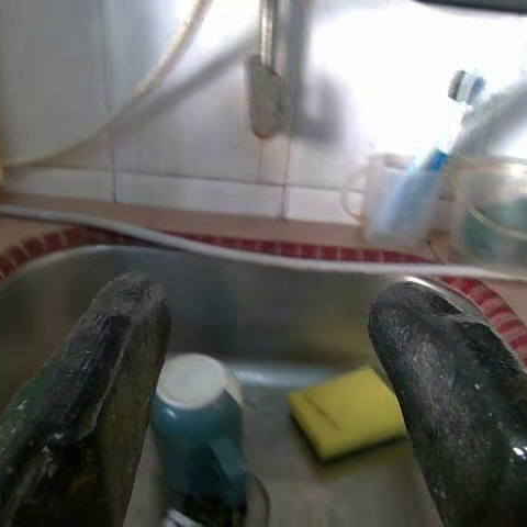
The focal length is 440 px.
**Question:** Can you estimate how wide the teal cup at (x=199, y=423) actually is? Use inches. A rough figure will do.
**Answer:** 3 in

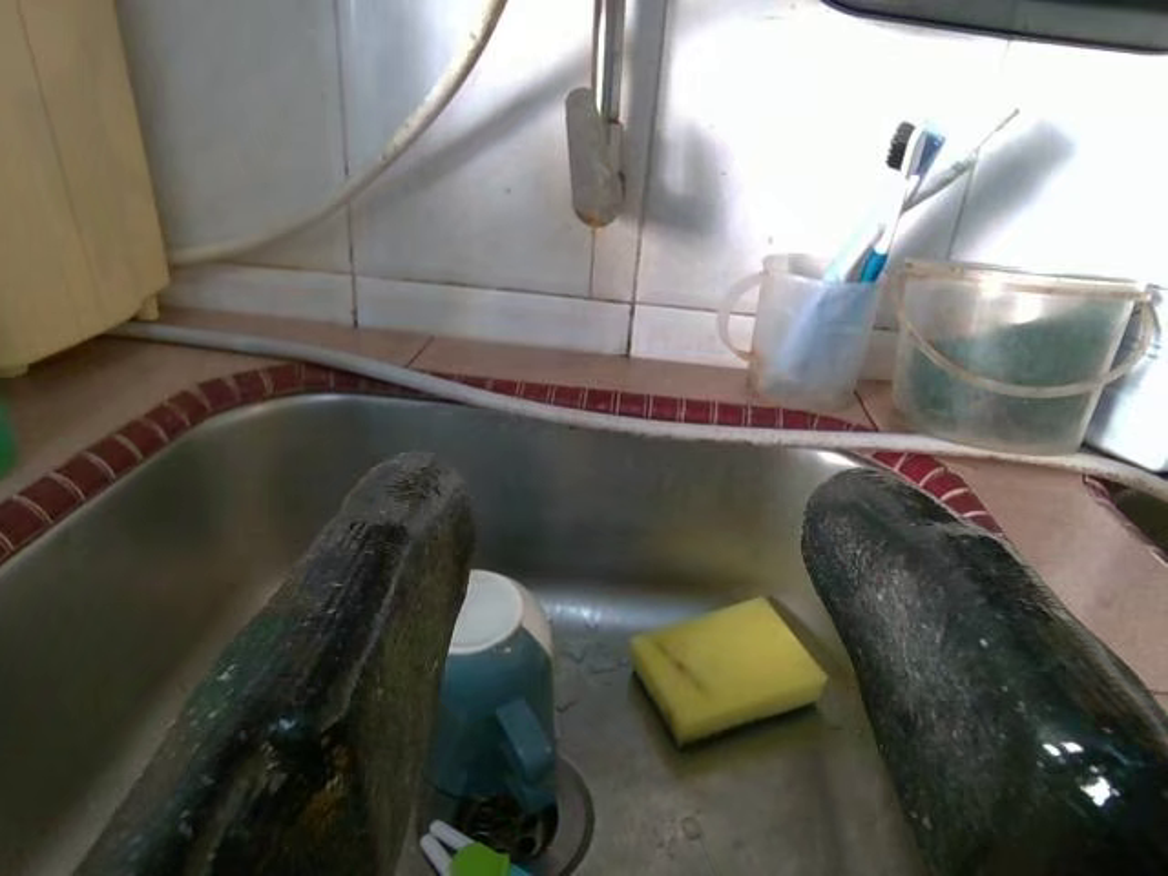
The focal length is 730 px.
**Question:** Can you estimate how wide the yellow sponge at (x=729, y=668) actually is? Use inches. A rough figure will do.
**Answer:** 4 in

